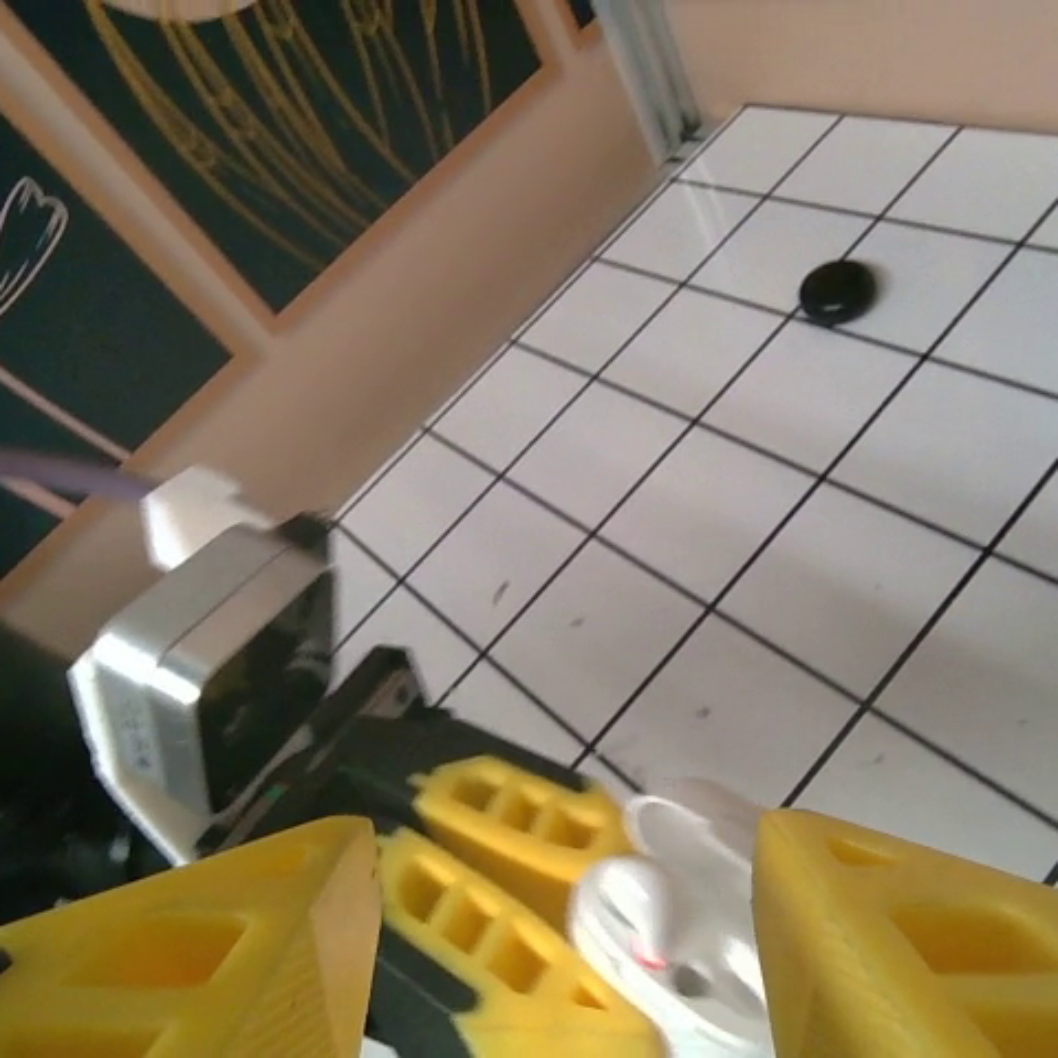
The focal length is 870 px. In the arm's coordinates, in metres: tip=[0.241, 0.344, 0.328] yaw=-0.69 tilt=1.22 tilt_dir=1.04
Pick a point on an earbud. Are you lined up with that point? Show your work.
Earbud: pixel (638, 891)
Spot straight below the gripper: (763, 1022)
Gap right in the picture ≈ -0.016 m
Gap up in the picture ≈ 0.021 m
Picture right, in the arm's axes = (cos(yaw), sin(yaw)) = (cos(-0.69), sin(-0.69)) = (0.771, -0.637)
Picture up, in the arm's axes = (-sin(yaw), cos(yaw)) = (0.637, 0.771)
Move = gap right × picture right + gap up × picture up = -0.016 × (0.771, -0.637) + 0.021 × (0.637, 0.771) = (0.001, 0.026) m
New position = tip + move = (0.241, 0.344) + (0.001, 0.026) = (0.242, 0.370) m
Distance to move = √(0.001² + 0.026²) = 0.026 m
Lined up (within 0.02 m)? 0.026 ≥ 0.02, so no
